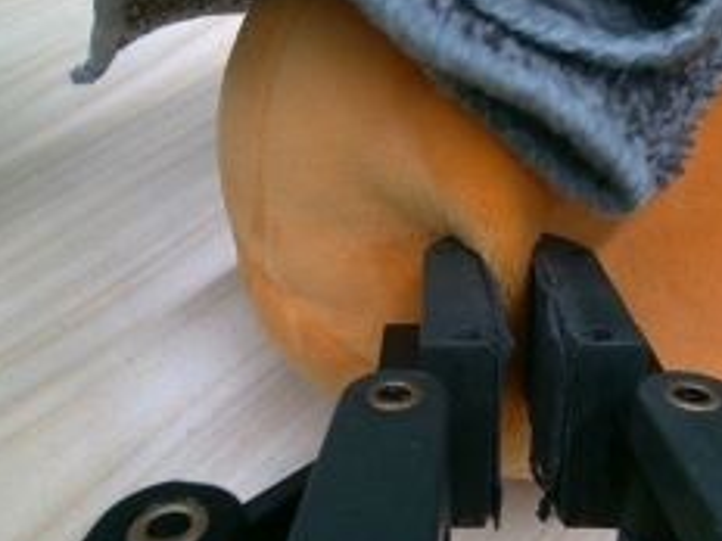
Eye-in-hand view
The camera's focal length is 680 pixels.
How much distance separates the camera from pixel x=627, y=495 in centimetres? No need to be exact. Just the number.
7

What's the 3D distance pixel x=116, y=119 to pixel x=178, y=337 in centimetres? No need to be exact. Just the number.
9

What's the camera's distance to pixel x=253, y=97 in centimetres? No need to be exact. Just the number.
10

depth from camera for pixel x=210, y=359
(Unit: centimetres) No need to be exact. Just the number.
17

